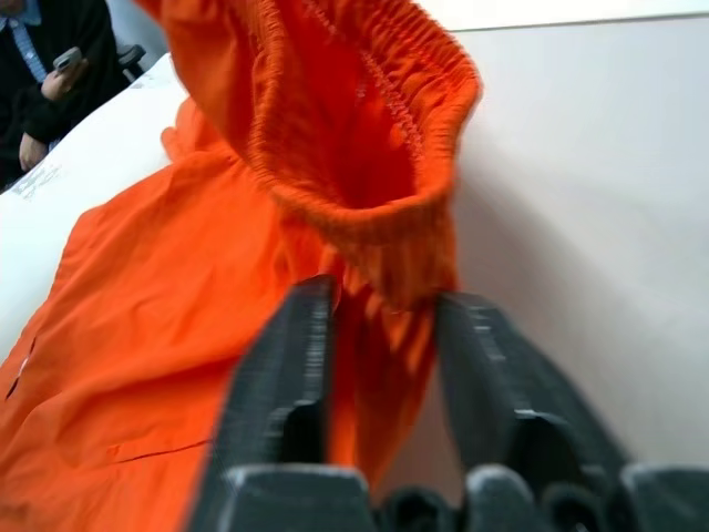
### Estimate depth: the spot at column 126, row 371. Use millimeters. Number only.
194

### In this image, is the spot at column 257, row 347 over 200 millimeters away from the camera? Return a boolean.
false

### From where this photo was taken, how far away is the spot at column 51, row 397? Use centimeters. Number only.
21.0

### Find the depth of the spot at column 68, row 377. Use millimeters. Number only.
218

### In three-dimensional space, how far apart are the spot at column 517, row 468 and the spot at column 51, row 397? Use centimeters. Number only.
22.5

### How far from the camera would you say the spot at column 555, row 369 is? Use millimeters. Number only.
69

